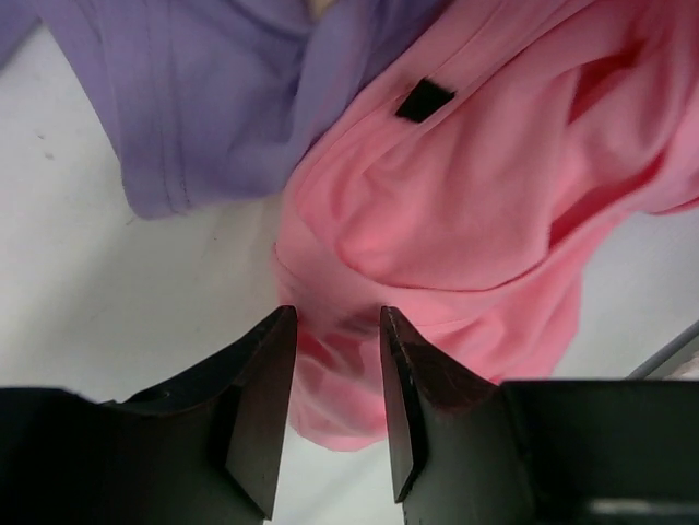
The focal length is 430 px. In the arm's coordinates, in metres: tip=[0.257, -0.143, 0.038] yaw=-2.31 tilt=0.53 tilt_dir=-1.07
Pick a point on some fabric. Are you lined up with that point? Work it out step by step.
Fabric: pixel (212, 93)
Where the gripper would land: (332, 304)
Offset right in the image ≈ -0.035 m
Offset up in the image ≈ 0.072 m
Image right, in the arm's axes = (cos(yaw), sin(yaw)) = (cos(-2.31), sin(-2.31)) = (-0.674, -0.739)
Image up, in the arm's axes = (-sin(yaw), cos(yaw)) = (0.739, -0.674)
Move = offset right · image right + offset up · image up = -0.035 · (-0.674, -0.739) + 0.072 · (0.739, -0.674) = (0.077, -0.023) m
Target = tip + move = (0.257, -0.143) + (0.077, -0.023) = (0.334, -0.166) m
Distance to move = √(0.077² + (-0.023)²) = 0.080 m
Lined up (within 0.02 m)? 0.080 ≥ 0.02, so no
